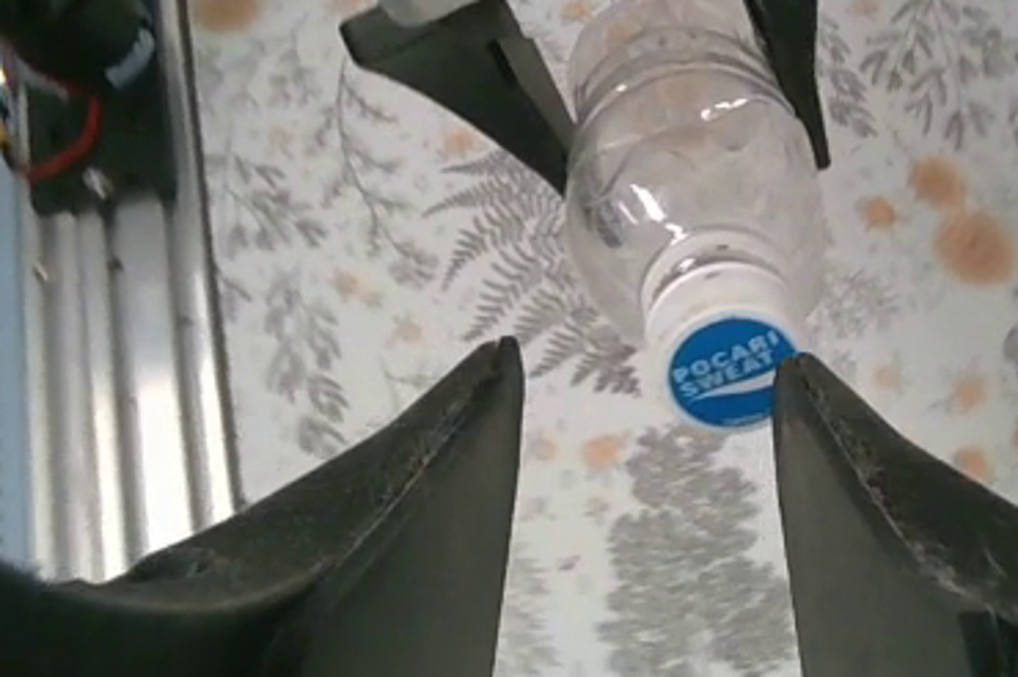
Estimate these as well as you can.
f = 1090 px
Operator: Looking at this photo, what's the depth of the white bottle cap at pixel (727,320), in cm?
Robot: 19.3 cm
Operator: gripper aperture needed for the white bottle cap at pixel (727,320), in cm?
Robot: 2.8 cm
